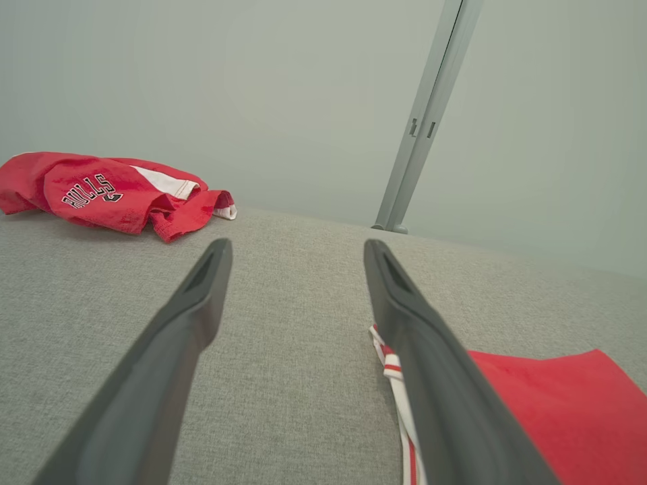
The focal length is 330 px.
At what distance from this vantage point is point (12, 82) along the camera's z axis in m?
0.551

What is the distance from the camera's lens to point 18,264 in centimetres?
26.6

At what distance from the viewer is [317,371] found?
0.251m

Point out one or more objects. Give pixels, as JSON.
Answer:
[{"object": "folded garment", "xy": [565, 405]}]

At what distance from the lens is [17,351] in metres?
0.200

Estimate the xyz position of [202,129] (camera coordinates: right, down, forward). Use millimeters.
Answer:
(-240, -225, 632)

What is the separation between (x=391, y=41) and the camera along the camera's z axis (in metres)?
0.587

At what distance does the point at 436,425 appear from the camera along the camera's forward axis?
0.219 ft

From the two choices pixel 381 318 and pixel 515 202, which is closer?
pixel 381 318

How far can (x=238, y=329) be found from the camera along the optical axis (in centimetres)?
26.5

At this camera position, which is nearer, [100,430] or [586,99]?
[100,430]

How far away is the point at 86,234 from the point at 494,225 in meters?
0.794

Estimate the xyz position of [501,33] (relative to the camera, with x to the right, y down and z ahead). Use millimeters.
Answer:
(318, -374, 602)

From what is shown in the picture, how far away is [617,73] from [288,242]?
2.381 feet

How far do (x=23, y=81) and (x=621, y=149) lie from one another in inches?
47.75

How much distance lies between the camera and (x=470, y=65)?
0.623m

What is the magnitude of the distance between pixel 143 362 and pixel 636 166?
0.997 metres

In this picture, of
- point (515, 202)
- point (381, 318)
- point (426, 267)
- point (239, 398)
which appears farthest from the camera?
point (515, 202)
